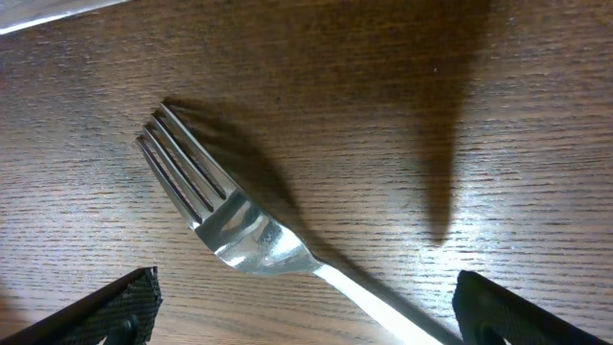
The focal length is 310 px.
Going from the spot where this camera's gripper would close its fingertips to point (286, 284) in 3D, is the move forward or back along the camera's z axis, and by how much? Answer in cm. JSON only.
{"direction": "forward", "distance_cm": 3.2}

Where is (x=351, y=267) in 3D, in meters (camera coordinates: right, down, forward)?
(0.018, 0.036, 0.117)

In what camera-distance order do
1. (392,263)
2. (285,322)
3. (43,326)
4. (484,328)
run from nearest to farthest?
1. (43,326)
2. (484,328)
3. (392,263)
4. (285,322)

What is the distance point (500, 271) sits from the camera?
0.355ft

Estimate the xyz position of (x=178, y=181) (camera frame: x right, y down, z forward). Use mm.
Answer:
(-42, 3, 105)

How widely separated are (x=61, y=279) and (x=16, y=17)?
4.61 inches

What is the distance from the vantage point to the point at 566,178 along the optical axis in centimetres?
8.9

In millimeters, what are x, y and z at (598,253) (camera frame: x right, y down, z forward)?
(95, 26, 99)

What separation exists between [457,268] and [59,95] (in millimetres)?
146

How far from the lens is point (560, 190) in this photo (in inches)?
3.57

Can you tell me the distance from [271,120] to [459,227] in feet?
0.229

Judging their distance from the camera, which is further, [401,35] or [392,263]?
[392,263]

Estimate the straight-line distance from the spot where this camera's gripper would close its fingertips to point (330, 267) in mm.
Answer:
25

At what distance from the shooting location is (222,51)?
8.5 cm

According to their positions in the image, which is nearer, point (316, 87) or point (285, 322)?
point (316, 87)

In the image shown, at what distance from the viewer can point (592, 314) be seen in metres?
0.111

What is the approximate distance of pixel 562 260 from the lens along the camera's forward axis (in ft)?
0.335

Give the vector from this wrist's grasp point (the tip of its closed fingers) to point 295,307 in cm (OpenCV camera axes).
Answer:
(-0.3, 2.3, 3.8)

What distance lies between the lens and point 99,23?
86mm

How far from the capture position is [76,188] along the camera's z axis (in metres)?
0.117

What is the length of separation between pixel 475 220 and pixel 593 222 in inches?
1.32

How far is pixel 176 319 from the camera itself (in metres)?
0.150

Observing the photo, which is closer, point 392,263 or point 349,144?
point 349,144

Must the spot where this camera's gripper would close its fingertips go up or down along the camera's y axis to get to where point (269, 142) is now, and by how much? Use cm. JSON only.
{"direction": "up", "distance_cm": 4.4}

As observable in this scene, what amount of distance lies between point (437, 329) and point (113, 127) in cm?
14.4

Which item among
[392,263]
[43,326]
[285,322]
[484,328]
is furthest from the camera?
[285,322]

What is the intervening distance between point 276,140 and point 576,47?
0.079m
